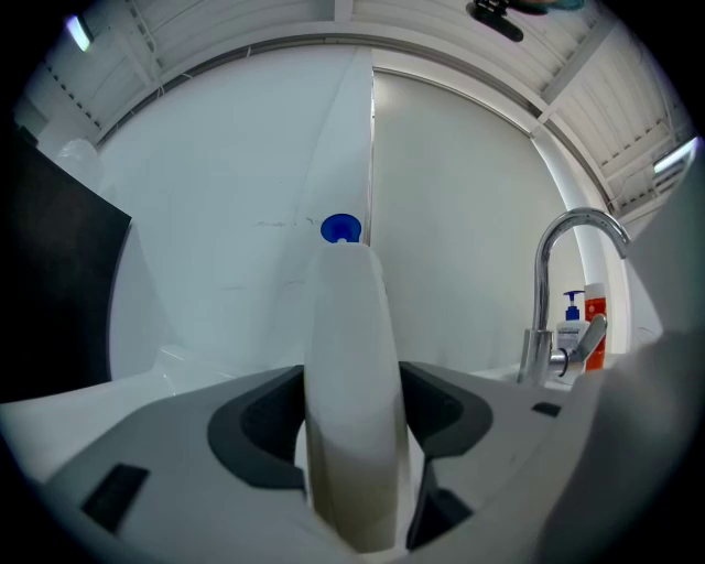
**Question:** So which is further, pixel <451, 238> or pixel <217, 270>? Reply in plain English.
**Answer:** Probably pixel <451, 238>.

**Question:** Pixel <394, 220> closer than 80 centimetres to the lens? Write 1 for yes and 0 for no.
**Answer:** 1

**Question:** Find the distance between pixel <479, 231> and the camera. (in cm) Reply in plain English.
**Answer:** Approximately 41.7 centimetres.

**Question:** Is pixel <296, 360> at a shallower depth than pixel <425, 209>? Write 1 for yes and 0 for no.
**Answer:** 1

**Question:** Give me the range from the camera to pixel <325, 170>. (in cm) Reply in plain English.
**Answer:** Estimated at 22.8 centimetres.

